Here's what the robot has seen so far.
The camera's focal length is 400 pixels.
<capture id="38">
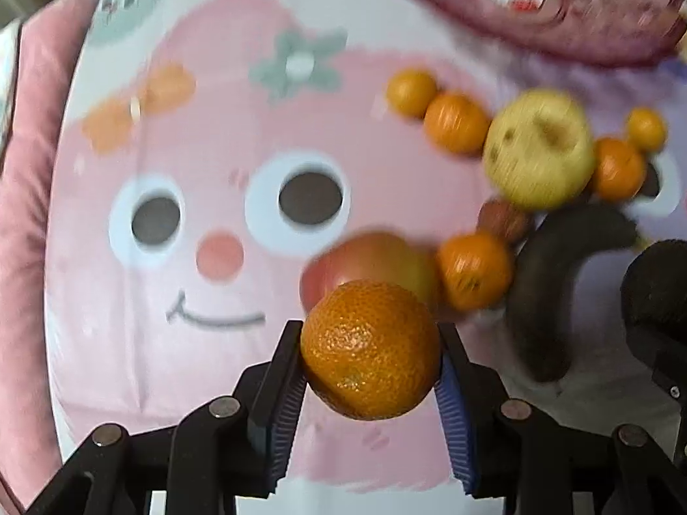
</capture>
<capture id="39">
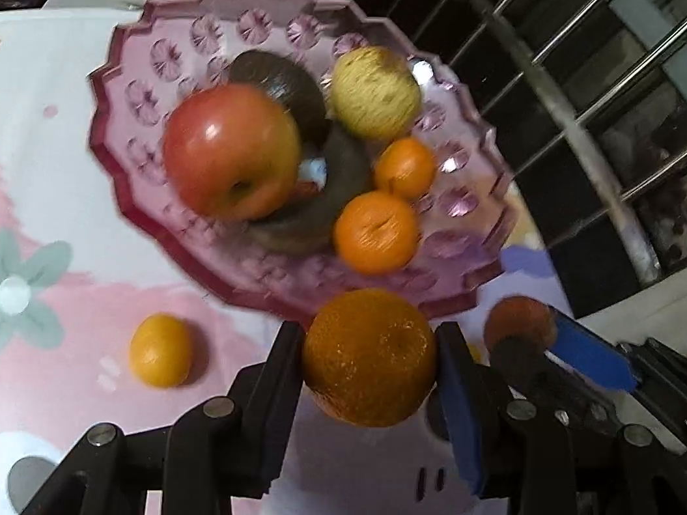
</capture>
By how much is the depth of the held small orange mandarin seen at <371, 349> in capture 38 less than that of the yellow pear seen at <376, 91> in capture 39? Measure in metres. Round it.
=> 0.16 meters.
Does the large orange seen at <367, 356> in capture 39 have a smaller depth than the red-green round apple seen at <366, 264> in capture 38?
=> Yes.
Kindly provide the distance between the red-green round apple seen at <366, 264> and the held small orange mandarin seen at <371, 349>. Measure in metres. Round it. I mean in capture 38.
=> 0.09 meters.
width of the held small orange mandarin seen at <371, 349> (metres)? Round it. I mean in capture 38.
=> 0.04 meters.
